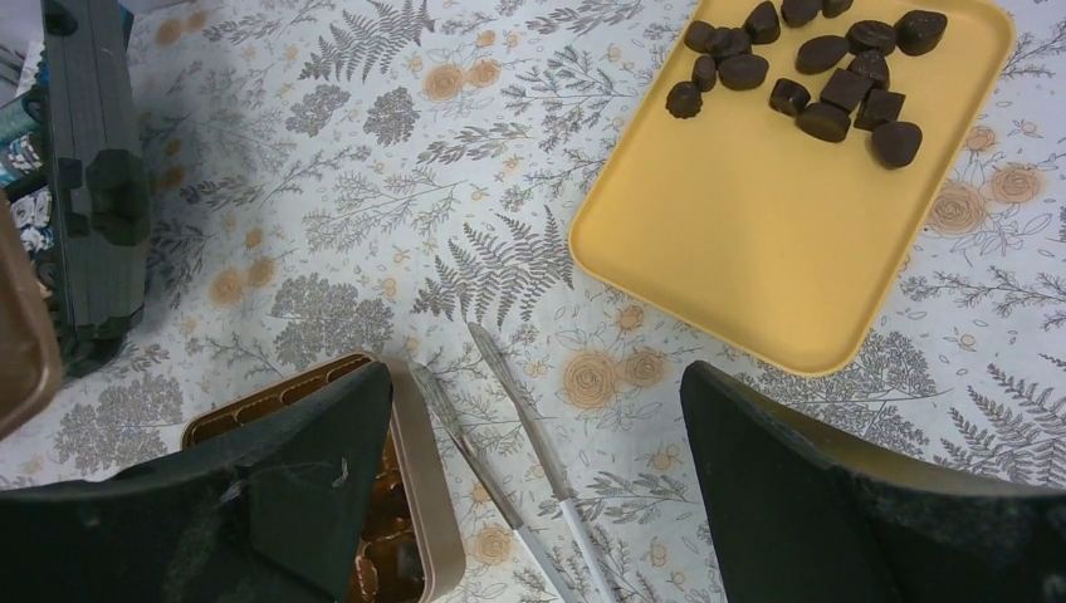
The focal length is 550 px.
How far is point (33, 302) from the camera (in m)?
0.31
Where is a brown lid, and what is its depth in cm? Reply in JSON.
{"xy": [32, 369], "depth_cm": 30.9}
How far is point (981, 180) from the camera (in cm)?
37.3
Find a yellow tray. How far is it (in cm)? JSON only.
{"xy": [749, 222], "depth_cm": 40.5}
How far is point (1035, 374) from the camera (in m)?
0.34
